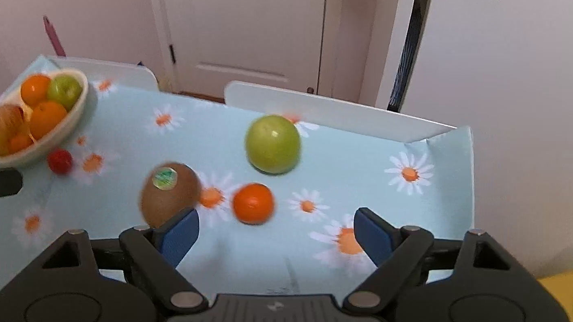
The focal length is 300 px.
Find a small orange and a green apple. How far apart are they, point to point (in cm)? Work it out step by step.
Small orange: at (253, 203), depth ≈ 24.0 cm
Green apple: at (272, 145), depth ≈ 26.7 cm
Gap across the image ≈ 5.0 cm
Depth gap = 26.7 - 24.0 = 2.7 cm
Distance = √(gap across the image² + depth gap²) = √(5.0² + 2.7²) = 5.7 cm
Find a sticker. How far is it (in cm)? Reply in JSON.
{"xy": [164, 178], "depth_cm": 24.4}
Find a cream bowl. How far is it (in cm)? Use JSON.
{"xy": [82, 102], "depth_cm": 33.3}
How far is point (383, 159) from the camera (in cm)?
30.4
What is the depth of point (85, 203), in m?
0.26
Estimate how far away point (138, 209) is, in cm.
26.4
